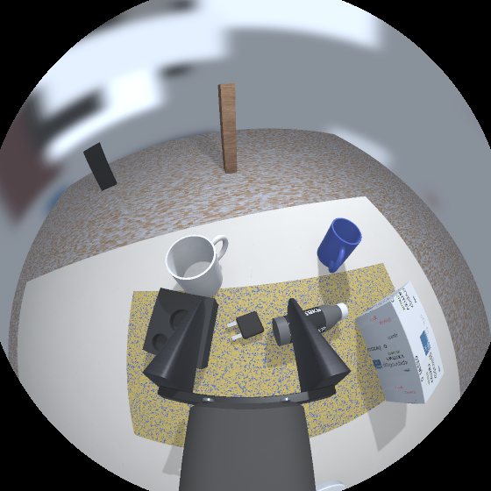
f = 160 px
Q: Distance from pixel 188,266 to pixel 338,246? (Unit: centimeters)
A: 28
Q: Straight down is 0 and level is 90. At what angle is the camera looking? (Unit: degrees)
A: 37
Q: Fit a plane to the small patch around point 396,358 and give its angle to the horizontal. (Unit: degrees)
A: 90
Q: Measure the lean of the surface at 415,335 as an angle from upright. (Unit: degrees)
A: 90
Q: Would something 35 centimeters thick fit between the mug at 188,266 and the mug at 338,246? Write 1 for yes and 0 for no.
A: 0
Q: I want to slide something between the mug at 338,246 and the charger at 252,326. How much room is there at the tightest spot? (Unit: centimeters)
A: 15
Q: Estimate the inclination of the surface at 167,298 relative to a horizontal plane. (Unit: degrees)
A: 0
